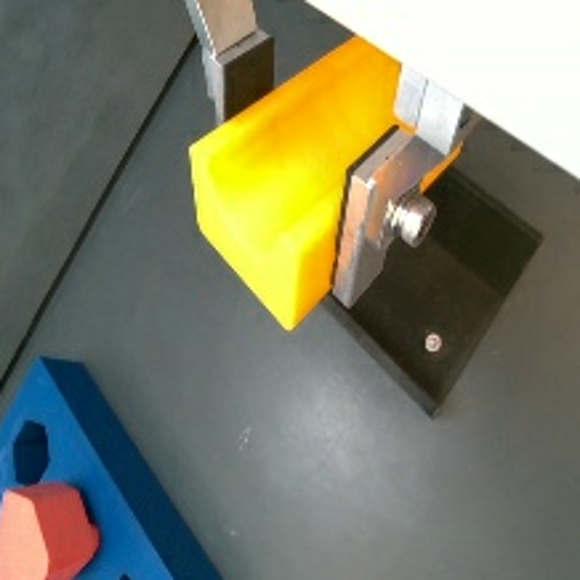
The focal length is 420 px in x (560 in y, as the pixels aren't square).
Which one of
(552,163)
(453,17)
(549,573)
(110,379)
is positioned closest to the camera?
(453,17)

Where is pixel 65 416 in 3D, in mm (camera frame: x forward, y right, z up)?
(326, -183, -77)

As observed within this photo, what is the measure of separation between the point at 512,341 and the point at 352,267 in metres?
0.21

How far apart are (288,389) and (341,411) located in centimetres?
4.3

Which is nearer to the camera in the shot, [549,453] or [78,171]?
[549,453]

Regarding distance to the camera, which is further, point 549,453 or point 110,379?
point 110,379

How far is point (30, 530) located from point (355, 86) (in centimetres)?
28.0

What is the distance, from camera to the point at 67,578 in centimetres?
27.9

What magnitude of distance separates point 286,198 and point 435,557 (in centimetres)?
22.8

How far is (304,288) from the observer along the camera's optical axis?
13.1 cm

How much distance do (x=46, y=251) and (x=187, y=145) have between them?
162mm

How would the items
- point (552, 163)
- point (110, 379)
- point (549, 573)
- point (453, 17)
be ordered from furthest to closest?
point (110, 379) → point (552, 163) → point (549, 573) → point (453, 17)

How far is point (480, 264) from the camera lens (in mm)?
286

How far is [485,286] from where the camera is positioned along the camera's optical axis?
0.29 m

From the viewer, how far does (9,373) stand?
1.371 ft

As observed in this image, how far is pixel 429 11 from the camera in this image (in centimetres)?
7.4

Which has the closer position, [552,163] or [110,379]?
[552,163]

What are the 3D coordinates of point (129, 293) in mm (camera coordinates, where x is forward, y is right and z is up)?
(386, -152, -3)

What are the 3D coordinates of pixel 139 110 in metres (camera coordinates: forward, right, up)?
(0.398, -0.146, 0.130)

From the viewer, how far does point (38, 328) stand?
1.361 feet

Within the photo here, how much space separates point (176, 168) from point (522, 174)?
11.26 inches

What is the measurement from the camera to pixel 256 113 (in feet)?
0.48

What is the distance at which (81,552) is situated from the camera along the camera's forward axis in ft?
0.91
